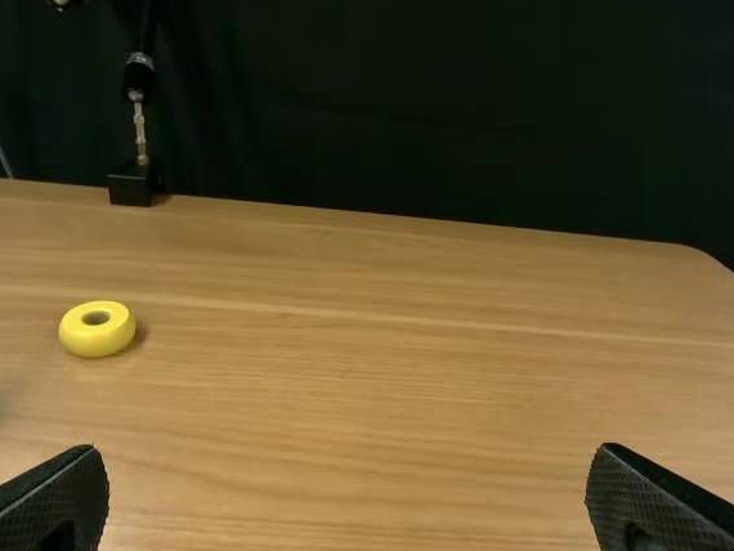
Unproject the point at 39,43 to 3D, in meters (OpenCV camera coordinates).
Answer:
(-0.413, -0.294, 0.613)

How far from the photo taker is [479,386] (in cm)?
36.1

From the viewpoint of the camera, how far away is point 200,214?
56.1 cm

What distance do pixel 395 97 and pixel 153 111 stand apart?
325 millimetres

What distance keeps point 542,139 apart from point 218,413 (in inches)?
22.70

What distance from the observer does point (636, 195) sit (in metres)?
0.73

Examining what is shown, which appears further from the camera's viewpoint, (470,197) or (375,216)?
(470,197)

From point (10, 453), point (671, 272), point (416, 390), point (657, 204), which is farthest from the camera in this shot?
point (657, 204)

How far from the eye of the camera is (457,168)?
70.9 centimetres

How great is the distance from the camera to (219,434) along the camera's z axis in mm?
290

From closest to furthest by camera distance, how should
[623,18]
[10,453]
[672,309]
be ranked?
[10,453], [672,309], [623,18]

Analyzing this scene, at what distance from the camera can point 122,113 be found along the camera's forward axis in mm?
656

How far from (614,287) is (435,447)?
0.32m

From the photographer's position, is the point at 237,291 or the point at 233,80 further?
the point at 233,80

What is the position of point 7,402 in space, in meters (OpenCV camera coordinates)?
(-0.219, 0.077, 0.289)

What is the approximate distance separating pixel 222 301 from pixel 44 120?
1.515 feet

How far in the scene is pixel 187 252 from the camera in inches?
18.83

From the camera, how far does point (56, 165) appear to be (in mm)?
686

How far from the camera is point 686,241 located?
2.525ft

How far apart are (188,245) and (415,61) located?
37.1 centimetres

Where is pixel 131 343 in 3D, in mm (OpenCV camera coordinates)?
(-170, 49, 353)

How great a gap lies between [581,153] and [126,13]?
61.5cm

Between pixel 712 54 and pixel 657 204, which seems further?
pixel 657 204
